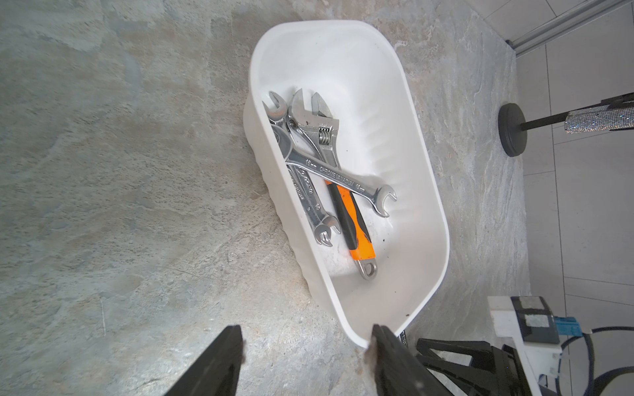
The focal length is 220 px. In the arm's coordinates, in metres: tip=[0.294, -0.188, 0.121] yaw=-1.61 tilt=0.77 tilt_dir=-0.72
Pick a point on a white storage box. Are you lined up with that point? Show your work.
White storage box: pixel (342, 61)
Spot straight below the gripper: (242, 281)
Gap right in the image: about 0.080 m
Gap up in the image: about 0.191 m
Image right, in the arm's axes = (cos(yaw), sin(yaw)) = (cos(-1.61), sin(-1.61)) = (-0.039, -0.999)
Image up, in the arm's axes = (-sin(yaw), cos(yaw)) = (0.999, -0.039)
Move = gap right * image right + gap up * image up = 0.080 * (-0.039, -0.999) + 0.191 * (0.999, -0.039) = (0.188, -0.087) m
Goal = tip + move = (0.294, -0.188) + (0.188, -0.087) = (0.482, -0.275) m
Distance to move = sqrt(0.188^2 + (-0.087)^2) = 0.207 m
Lined up (within 0.02 m)? 0.207 >= 0.02, so no
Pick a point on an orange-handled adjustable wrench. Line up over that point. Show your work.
Orange-handled adjustable wrench: pixel (358, 236)
Spot straight below the gripper: (242, 281)
Gap right in the image: about 0.116 m
Gap up in the image: about 0.034 m
Image right, in the arm's axes = (cos(yaw), sin(yaw)) = (cos(-1.61), sin(-1.61)) = (-0.039, -0.999)
Image up, in the arm's axes = (-sin(yaw), cos(yaw)) = (0.999, -0.039)
Move = gap right * image right + gap up * image up = 0.116 * (-0.039, -0.999) + 0.034 * (0.999, -0.039) = (0.029, -0.117) m
Goal = tip + move = (0.294, -0.188) + (0.029, -0.117) = (0.323, -0.305) m
Distance to move = sqrt(0.029^2 + (-0.117)^2) = 0.121 m
Lined up already (within 0.02 m)? 0.121 >= 0.02, so no
